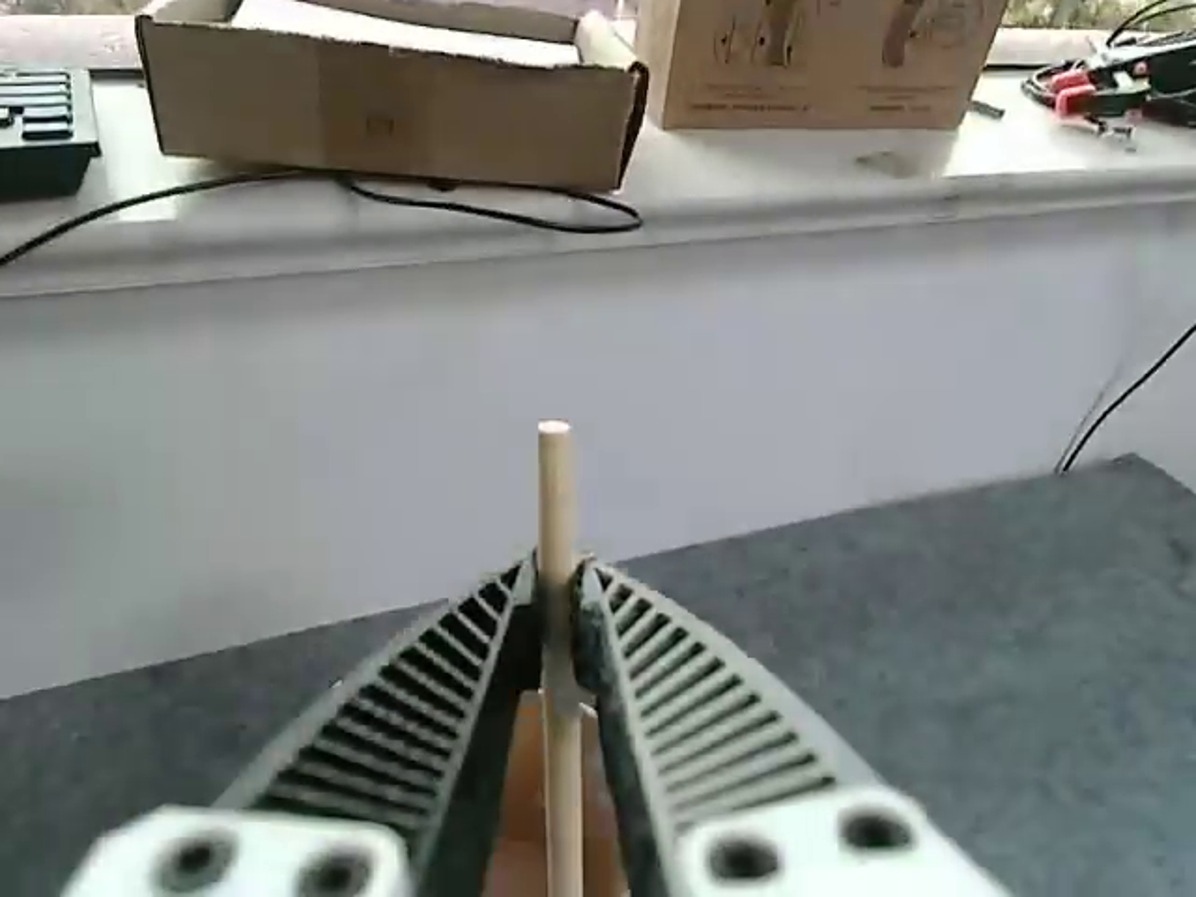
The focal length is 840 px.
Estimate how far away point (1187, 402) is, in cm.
68.4
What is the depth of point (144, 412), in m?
0.389
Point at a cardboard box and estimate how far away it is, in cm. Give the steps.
Position in the image: (384, 96)
Edges: (145, 68), (642, 104)
Apparent size = sqrt((642 - 145)**2 + (104 - 68)**2) = 498 px
Physical size ~ 19.3 cm
Depth = focal length * physical size / apparent size = 840 * 19.3 / 498 = 32.6 cm
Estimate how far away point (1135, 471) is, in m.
0.684
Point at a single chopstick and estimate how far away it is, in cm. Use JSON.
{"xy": [555, 490], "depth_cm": 13.2}
